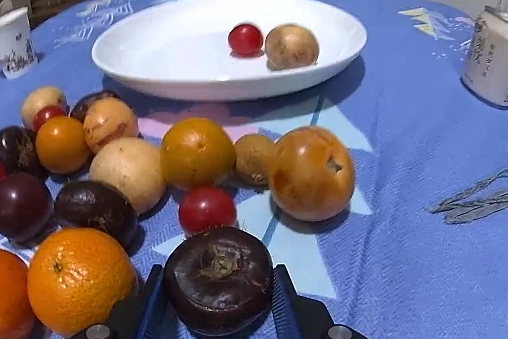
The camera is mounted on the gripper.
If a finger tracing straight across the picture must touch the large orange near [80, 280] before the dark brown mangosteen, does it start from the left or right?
Left.

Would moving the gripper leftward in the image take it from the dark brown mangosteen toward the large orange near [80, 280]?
Yes.

